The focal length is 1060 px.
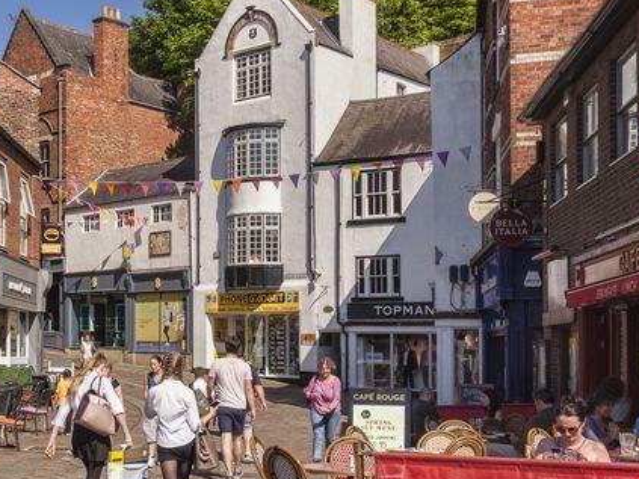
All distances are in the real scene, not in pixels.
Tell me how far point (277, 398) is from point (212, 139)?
12863mm

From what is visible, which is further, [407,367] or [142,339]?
[142,339]

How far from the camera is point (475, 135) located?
32.5 meters

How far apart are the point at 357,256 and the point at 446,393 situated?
634 cm

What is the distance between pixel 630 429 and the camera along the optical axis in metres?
14.0

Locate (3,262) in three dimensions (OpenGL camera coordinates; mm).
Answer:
(-8066, -557, -26385)

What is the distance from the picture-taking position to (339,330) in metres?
39.2

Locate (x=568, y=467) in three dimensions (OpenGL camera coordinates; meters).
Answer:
(1.40, -1.31, -6.27)

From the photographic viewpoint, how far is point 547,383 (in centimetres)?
2184

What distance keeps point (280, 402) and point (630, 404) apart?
649 inches

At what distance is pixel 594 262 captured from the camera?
16202 millimetres

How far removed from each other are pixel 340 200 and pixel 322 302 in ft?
12.5

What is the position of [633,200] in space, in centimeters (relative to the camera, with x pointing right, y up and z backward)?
(405, 49, -1475)

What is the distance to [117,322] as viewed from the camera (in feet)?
150

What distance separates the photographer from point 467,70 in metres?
32.0

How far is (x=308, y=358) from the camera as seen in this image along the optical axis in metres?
39.1

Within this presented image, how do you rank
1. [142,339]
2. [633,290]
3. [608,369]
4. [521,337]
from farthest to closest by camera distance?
1. [142,339]
2. [521,337]
3. [608,369]
4. [633,290]

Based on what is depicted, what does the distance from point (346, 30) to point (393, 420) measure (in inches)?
1158

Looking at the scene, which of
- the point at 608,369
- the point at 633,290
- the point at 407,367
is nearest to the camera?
the point at 633,290

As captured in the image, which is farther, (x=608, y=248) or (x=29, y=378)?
(x=29, y=378)

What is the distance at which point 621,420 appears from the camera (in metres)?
13.1

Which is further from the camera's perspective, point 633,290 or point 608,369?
point 608,369

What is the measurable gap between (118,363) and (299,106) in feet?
40.9
